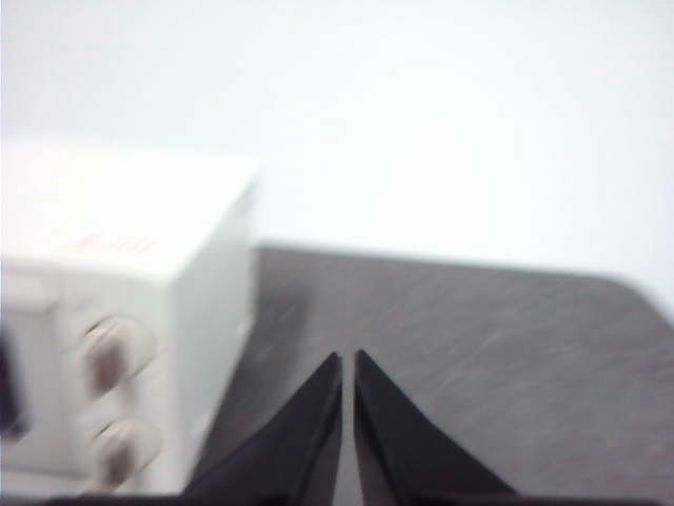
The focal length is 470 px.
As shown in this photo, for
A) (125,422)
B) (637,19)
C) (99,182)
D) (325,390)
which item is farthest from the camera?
(637,19)

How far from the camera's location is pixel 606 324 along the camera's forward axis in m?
0.638

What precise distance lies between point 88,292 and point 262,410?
0.230m

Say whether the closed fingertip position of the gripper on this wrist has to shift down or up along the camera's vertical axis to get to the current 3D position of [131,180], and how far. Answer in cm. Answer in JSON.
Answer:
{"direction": "up", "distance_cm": 8.4}

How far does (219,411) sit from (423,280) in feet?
1.200

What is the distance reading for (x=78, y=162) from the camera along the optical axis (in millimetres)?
384

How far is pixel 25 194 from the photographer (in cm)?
32.1

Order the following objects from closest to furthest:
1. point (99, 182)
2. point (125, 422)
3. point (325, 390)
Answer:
point (325, 390) → point (125, 422) → point (99, 182)

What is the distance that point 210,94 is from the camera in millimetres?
657

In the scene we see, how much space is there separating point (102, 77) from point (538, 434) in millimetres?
682

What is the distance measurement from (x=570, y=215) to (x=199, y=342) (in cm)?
60.8

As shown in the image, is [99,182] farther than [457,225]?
No

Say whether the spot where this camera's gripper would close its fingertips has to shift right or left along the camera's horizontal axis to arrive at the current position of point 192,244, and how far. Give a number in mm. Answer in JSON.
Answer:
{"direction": "left", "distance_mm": 93}

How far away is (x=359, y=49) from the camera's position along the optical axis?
2.073 ft

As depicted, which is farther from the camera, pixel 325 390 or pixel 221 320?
pixel 221 320

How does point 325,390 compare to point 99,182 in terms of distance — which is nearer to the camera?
point 325,390

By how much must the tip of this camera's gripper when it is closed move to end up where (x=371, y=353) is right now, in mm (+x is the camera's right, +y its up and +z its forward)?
(28, -85, 408)

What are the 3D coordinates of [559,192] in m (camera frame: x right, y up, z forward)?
(0.318, 0.088, 0.707)

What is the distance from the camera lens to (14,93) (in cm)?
65.5

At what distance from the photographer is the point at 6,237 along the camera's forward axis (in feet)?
0.874

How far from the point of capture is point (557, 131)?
67.1 centimetres

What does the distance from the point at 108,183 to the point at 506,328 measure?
0.478 meters

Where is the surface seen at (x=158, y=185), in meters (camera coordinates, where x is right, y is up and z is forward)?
(-0.143, 0.051, 0.364)

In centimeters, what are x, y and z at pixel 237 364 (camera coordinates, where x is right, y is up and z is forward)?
(-11.2, -11.7, 49.5)

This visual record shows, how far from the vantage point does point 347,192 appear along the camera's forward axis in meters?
0.720

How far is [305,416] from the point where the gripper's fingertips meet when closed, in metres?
0.038

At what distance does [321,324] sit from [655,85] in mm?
550
